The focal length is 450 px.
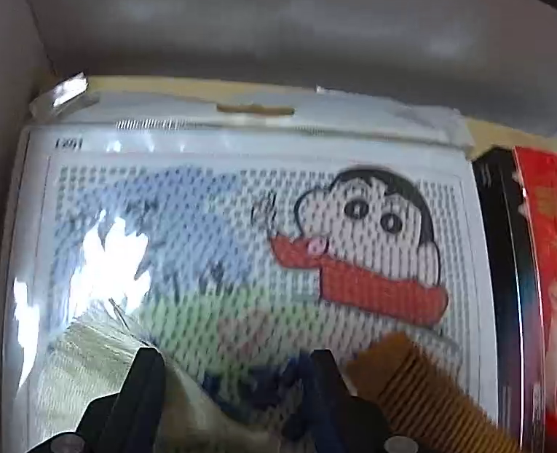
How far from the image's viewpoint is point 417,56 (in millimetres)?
225

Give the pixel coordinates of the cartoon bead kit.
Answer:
(253, 282)

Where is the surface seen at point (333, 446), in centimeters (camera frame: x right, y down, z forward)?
(1.2, 4.6, 8.6)

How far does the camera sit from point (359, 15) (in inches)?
7.96

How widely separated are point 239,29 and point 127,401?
17.8 cm

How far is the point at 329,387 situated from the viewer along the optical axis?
102 mm

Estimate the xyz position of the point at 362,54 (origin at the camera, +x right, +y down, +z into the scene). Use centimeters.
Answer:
(4.6, -9.1, 22.3)

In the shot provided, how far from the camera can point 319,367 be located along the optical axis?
4.36 inches

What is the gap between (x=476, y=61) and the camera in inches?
8.93

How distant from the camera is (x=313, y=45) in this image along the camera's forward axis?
21.6cm

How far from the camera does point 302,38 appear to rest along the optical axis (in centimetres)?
21.2

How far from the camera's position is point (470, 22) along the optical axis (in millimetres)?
204
